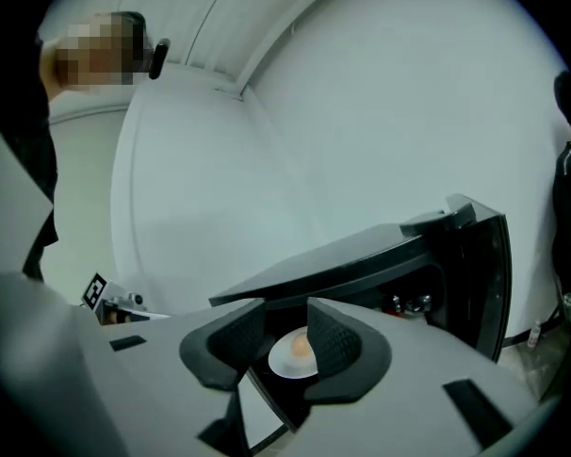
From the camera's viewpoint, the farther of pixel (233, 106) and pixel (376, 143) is pixel (233, 106).
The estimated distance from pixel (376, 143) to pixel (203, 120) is 1.127 m.
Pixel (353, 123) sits 0.611 m from the camera.
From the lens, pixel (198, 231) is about 0.611 m away.
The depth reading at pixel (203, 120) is 0.801 m.
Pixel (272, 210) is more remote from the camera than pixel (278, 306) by 0.764 m.
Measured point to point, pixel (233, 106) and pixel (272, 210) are 1.104 m apart.
